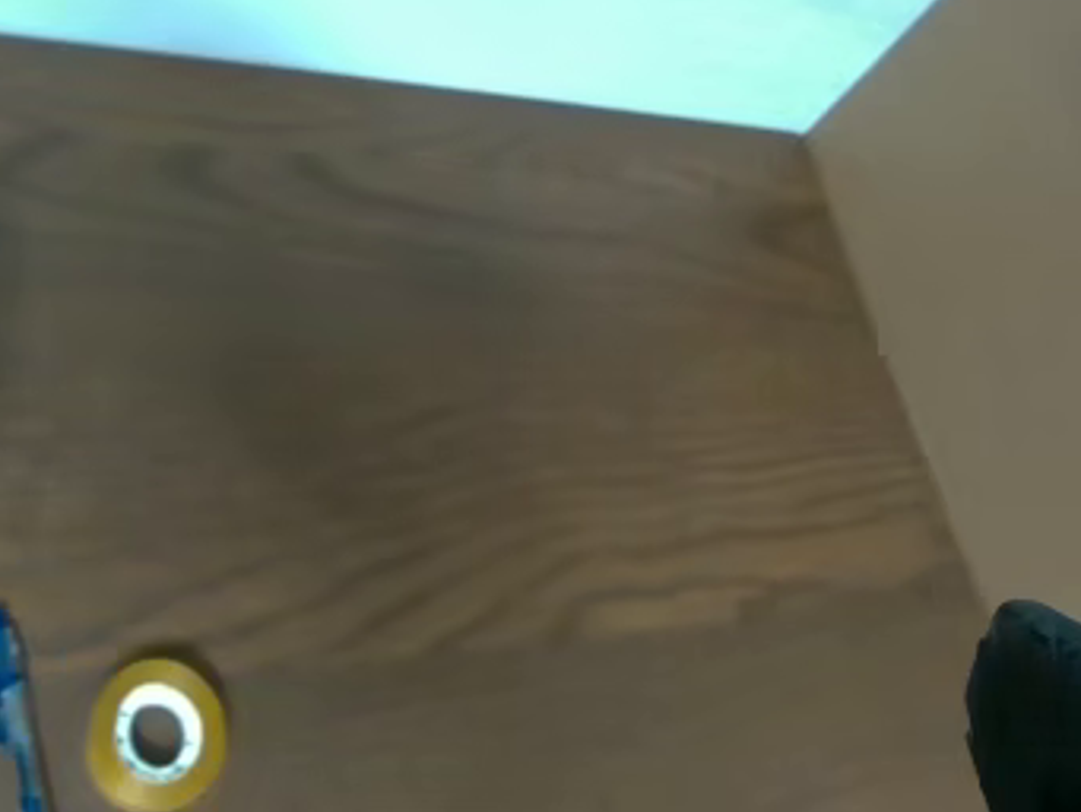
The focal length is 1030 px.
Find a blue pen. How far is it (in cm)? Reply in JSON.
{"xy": [4, 677], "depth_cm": 41.2}
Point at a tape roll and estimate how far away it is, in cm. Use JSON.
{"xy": [144, 781], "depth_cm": 40.2}
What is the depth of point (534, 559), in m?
0.527
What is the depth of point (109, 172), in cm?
54.9
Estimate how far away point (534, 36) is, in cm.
64.6
